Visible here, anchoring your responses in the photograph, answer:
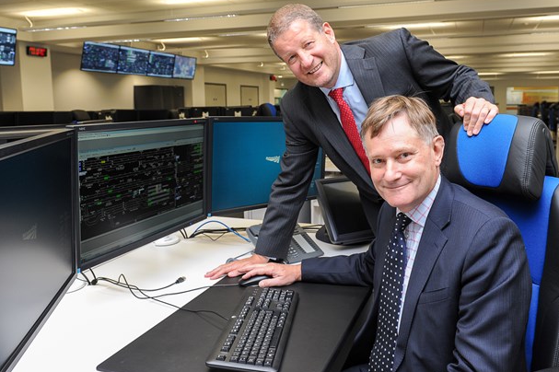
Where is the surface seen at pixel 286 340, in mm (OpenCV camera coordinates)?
(16, 345, 1107)

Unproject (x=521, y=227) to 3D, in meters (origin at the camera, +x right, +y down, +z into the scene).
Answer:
(0.57, 0.10, 1.16)

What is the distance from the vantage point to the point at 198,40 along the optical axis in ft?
36.0

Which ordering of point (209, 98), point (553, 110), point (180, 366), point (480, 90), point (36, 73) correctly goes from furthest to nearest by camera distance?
1. point (209, 98)
2. point (553, 110)
3. point (36, 73)
4. point (480, 90)
5. point (180, 366)

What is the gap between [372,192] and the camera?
1698 millimetres

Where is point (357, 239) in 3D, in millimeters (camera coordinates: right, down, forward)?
(296, 204, 1879)

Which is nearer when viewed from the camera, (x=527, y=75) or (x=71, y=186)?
(x=71, y=186)

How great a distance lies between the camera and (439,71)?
160cm

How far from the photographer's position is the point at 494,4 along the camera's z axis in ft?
21.3

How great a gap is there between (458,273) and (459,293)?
0.14 feet

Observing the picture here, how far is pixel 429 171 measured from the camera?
105 cm

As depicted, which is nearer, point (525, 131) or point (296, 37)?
point (525, 131)

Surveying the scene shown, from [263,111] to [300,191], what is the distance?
3062 millimetres

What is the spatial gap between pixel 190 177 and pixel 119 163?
1.21 feet

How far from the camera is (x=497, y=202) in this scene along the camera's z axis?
1.22 metres

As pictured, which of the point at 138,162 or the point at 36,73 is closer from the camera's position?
the point at 138,162

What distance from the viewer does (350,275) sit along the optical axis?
146 cm

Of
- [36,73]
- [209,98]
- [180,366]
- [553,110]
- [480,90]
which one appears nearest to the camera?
[180,366]

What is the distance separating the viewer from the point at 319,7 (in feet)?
22.5

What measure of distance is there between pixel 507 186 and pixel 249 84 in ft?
56.3

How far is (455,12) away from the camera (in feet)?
22.1

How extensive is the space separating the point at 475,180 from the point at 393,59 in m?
0.61

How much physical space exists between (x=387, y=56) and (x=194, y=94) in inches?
492
